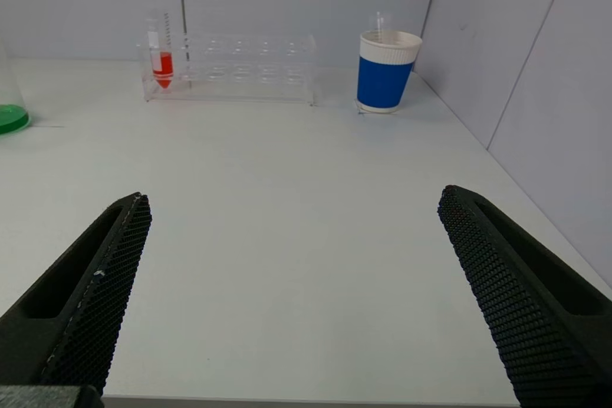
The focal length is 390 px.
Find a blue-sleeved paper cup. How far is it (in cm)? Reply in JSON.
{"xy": [387, 58], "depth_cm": 46.8}
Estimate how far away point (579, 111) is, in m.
0.32
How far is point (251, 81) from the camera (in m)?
0.55
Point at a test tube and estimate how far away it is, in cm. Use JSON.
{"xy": [164, 58], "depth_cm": 51.1}
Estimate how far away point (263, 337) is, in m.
0.25
